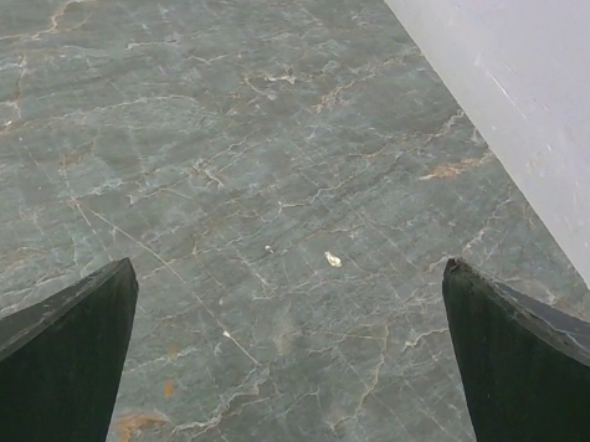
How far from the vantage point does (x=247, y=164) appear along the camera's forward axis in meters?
0.312

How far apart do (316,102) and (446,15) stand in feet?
0.543

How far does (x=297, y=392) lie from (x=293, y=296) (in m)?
0.048

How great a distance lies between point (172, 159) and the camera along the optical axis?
0.302 metres

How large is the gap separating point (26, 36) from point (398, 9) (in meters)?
0.322

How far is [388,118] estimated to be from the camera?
36.8 cm

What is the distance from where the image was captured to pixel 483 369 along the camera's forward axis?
0.118 meters

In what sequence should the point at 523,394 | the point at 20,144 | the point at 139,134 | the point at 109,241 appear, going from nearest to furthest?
the point at 523,394 → the point at 109,241 → the point at 20,144 → the point at 139,134

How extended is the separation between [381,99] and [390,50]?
0.220ft

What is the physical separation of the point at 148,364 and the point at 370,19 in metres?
0.342

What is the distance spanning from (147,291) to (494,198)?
223 millimetres

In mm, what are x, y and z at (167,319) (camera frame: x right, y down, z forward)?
(-57, 44, 242)

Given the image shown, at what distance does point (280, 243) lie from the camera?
0.924 feet

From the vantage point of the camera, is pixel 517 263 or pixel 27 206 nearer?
pixel 27 206

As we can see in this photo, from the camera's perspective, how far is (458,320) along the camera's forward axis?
135 millimetres

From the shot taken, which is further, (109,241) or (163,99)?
(163,99)

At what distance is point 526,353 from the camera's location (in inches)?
3.82

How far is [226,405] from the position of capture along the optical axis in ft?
0.736

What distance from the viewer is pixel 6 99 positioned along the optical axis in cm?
30.2

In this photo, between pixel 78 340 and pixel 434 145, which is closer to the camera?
pixel 78 340

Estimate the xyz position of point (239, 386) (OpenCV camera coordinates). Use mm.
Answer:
(-24, 71, 230)

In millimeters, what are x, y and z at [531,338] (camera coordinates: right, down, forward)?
(42, 21, 94)

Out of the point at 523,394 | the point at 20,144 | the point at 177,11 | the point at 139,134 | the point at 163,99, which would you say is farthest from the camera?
the point at 177,11
